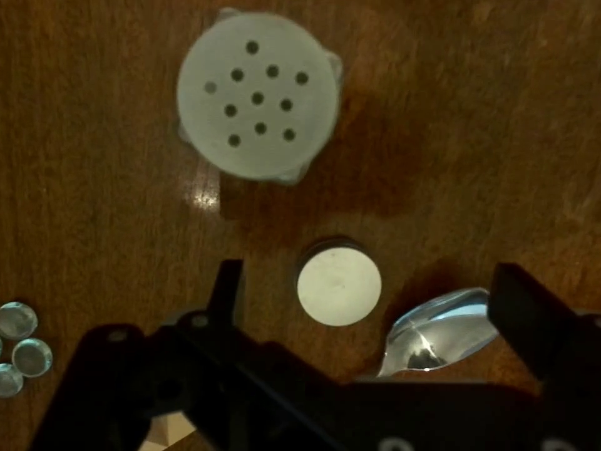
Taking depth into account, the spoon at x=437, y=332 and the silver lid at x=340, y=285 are 2.1 inches apart.
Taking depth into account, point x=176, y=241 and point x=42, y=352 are 3.5 inches apart.
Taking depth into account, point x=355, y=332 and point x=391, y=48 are 5.6 inches apart.
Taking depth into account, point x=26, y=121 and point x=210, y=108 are 5.6 inches apart.
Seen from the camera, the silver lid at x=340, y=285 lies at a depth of 8.9 inches.
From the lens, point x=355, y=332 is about 9.6 inches away.
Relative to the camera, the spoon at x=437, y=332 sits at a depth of 9.0 inches.
